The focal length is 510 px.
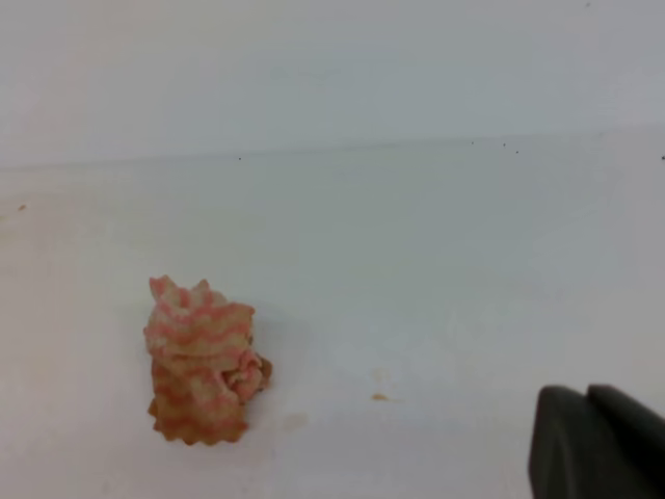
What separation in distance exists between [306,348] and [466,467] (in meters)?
0.112

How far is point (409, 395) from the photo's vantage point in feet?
0.963

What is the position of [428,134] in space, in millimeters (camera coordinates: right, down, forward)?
(93, -102, 493)

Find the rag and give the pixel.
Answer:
(203, 359)

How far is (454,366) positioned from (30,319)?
270 millimetres

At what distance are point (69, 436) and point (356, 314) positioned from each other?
0.177 meters

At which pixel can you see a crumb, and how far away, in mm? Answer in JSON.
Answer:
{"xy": [381, 396], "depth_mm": 292}

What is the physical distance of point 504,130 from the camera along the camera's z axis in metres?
0.492

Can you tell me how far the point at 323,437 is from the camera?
270 millimetres

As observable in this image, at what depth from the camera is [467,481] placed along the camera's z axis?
253mm

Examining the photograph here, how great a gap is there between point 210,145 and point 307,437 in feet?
1.040

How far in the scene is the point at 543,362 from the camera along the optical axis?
31.4 cm

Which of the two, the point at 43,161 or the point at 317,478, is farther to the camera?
the point at 43,161

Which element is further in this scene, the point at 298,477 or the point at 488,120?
the point at 488,120

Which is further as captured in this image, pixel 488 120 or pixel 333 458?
pixel 488 120

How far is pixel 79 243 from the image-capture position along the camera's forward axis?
401 millimetres

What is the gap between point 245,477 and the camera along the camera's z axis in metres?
0.250

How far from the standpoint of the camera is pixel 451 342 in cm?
32.6

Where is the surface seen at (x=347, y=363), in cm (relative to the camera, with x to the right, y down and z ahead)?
(1.0, 7.4, 31.0)
